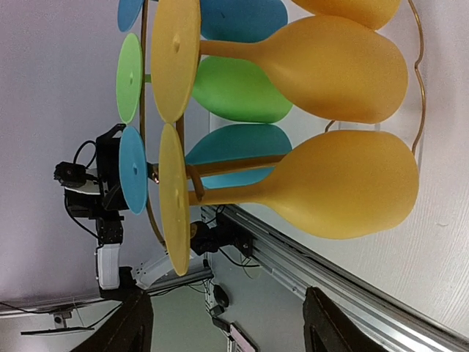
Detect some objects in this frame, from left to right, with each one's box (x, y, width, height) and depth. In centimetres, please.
- orange plastic wine glass: [150, 0, 51, 123]; 9.8 cm
- blue plastic wine glass: [185, 124, 107, 64]; 24.6 cm
- orange plastic wine glass: [189, 131, 229, 108]; 12.8 cm
- orange plastic wine glass: [200, 15, 207, 109]; 12.7 cm
- blue plastic wine glass: [200, 0, 88, 43]; 21.2 cm
- black computer mouse: [213, 285, 16, 23]; 85.7 cm

